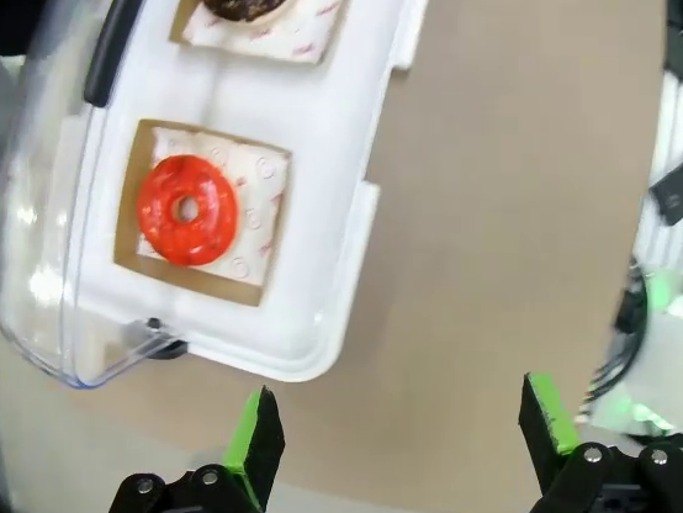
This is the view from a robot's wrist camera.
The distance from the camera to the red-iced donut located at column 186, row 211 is 36.4 cm.
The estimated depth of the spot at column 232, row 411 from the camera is 40.6 cm.
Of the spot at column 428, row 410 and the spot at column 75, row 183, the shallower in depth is the spot at column 75, row 183.
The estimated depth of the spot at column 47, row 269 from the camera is 20.8 cm.
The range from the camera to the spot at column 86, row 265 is 39.1 cm.
